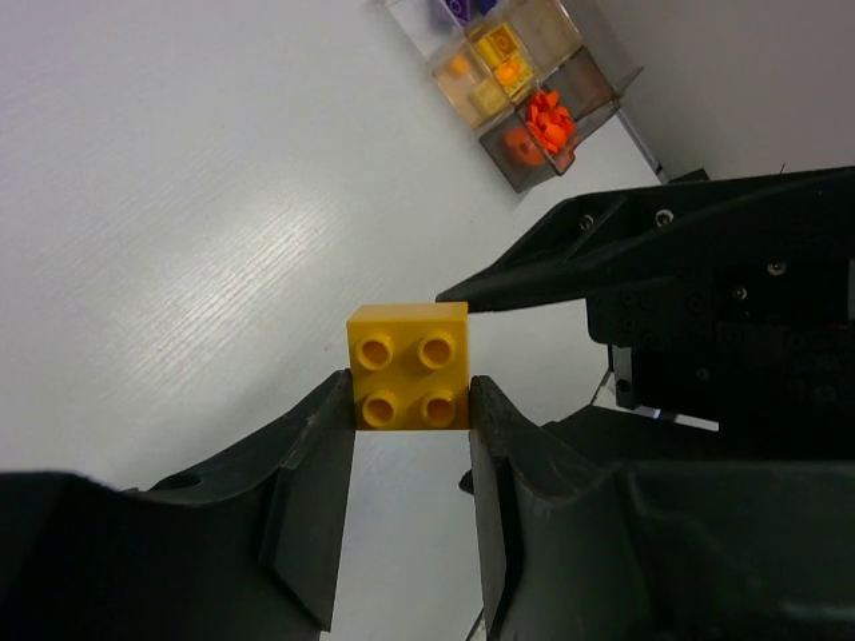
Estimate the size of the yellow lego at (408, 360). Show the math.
True span ≈ 3.4 cm
Edge pixels: (408, 305), (408, 429)
Span in pixels = 429 - 305 = 124 px
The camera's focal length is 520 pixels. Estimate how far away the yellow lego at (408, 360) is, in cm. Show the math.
Depth = focal length · true span / span in pixels = 520 · 3.4 / 124 = 14.3 cm
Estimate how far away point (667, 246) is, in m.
0.15
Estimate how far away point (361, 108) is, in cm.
47.4
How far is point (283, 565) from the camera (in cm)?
7.6
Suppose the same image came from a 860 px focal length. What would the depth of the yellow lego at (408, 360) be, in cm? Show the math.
Depth = focal length · true span / span in pixels = 860 · 3.4 / 124 = 23.6 cm
